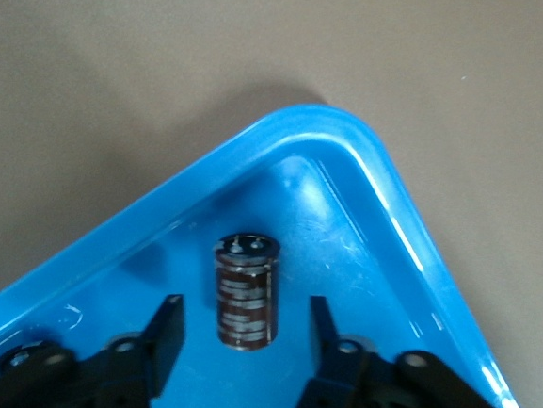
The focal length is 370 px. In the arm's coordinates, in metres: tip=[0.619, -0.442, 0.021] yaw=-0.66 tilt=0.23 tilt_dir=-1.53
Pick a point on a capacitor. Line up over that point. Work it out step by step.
Capacitor: at (247, 287)
Going straight down, the gripper lands at: (245, 326)
Offset right in the image ≈ 0.000 m
Offset up in the image ≈ 0.026 m
Image right, in the arm's axes = (cos(yaw), sin(yaw)) = (cos(-0.66), sin(-0.66)) = (0.790, -0.613)
Image up, in the arm's axes = (-sin(yaw), cos(yaw)) = (0.613, 0.790)
Move = offset right · image right + offset up · image up = 0.000 · (0.790, -0.613) + 0.026 · (0.613, 0.790) = (0.016, 0.021) m
Goal = tip + move = (0.619, -0.442) + (0.016, 0.021) = (0.635, -0.421) m
Length of the move = √(0.016² + 0.021²) = 0.026 m
Already lined up (within 0.02 m)? 0.026 ≥ 0.02, so no
